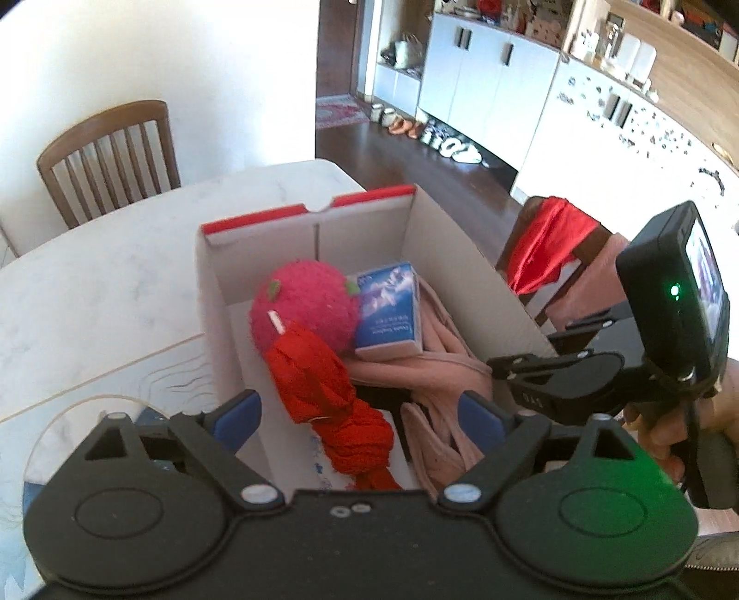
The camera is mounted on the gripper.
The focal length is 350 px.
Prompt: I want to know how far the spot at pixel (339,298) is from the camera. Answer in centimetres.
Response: 25.7

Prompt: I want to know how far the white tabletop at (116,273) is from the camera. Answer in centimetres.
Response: 34.6

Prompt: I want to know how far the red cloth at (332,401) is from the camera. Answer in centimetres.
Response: 21.7

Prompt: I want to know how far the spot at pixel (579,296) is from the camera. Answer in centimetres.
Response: 49.2

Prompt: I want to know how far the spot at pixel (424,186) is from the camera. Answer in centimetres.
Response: 182.6

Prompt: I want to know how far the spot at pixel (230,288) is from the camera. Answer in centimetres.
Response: 31.0

